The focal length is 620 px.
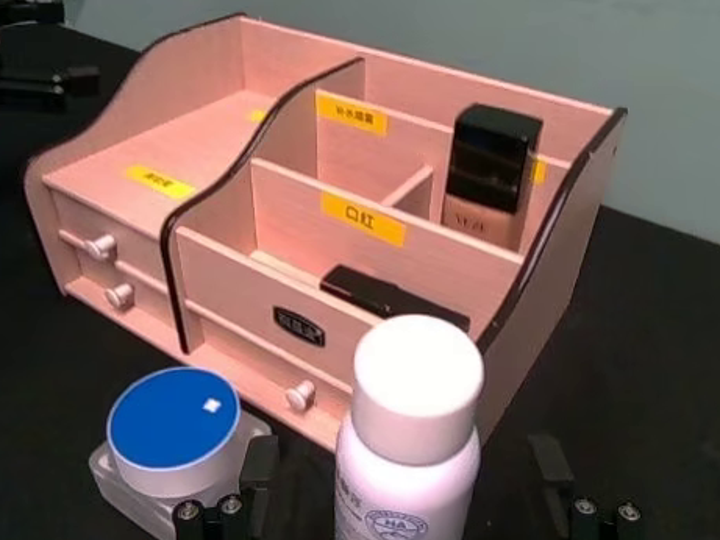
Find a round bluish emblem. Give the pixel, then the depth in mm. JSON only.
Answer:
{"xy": [395, 525], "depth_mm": 176}

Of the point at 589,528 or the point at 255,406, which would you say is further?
the point at 255,406

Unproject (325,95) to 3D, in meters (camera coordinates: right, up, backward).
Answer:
(-0.020, 0.102, -0.359)

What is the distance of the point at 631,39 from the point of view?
445 millimetres

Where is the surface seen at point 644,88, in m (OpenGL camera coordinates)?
(0.215, 0.138, -0.456)

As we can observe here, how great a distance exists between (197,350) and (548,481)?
0.25 m

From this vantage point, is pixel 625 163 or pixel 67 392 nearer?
pixel 67 392

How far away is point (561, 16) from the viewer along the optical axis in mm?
466

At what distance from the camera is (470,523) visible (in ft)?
0.93

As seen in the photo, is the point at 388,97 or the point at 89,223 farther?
the point at 388,97

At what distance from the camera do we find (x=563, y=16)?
18.30 inches

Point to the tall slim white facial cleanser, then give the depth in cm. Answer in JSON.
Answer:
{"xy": [411, 461], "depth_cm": 16.6}

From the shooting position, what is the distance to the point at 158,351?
359 millimetres

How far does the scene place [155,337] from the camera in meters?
0.36

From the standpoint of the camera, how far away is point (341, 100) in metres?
0.35

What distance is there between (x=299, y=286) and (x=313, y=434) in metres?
0.09

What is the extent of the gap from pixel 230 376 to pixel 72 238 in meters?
0.13

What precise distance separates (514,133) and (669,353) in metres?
0.19

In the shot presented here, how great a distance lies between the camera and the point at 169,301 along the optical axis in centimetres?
35.1
